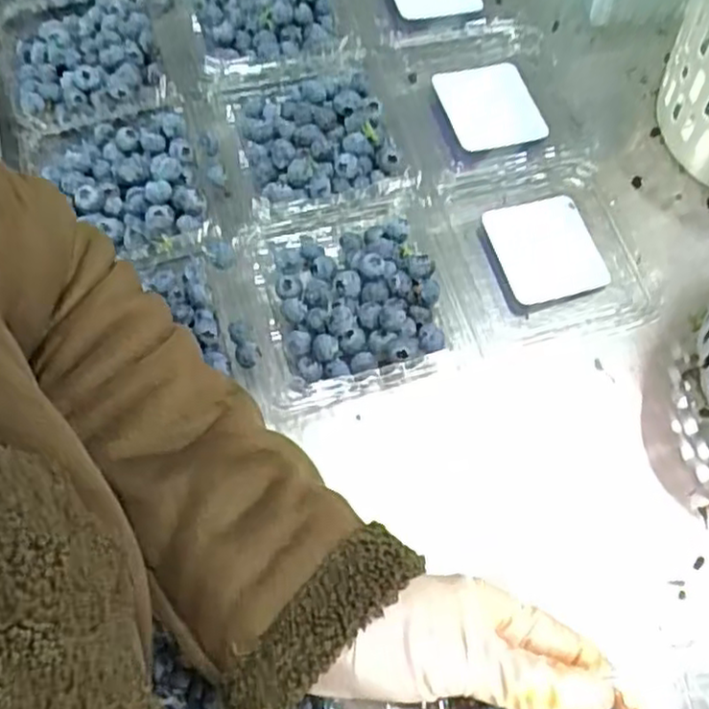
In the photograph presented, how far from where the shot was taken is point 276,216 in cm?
45.9

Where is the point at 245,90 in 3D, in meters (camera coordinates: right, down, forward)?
(-0.076, -0.183, 0.520)

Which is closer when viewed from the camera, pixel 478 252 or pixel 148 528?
pixel 148 528

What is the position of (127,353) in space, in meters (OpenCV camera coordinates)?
(-0.094, 0.000, 0.306)

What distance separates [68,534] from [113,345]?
0.127m

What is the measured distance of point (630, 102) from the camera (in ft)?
1.746

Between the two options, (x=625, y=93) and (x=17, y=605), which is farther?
(x=625, y=93)

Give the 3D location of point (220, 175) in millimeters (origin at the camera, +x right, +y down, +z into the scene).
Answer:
(-85, -113, 471)

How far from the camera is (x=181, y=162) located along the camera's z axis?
483mm

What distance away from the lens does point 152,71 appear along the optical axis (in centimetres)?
50.9

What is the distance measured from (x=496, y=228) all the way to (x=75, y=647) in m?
0.369

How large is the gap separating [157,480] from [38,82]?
35.5 cm

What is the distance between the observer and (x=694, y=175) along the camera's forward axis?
49.9 cm

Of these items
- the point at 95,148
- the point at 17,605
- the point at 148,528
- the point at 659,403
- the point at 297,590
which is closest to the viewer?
the point at 17,605

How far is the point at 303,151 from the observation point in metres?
0.483

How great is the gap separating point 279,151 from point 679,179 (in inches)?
10.62

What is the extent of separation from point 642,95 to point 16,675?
52.1 cm

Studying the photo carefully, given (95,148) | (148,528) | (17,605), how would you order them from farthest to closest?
(95,148) > (148,528) > (17,605)

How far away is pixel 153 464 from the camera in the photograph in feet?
0.932

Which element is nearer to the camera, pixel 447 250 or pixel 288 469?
pixel 288 469

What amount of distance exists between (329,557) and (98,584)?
87 millimetres

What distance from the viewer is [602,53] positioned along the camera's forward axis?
571 millimetres

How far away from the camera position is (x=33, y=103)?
51.2 centimetres
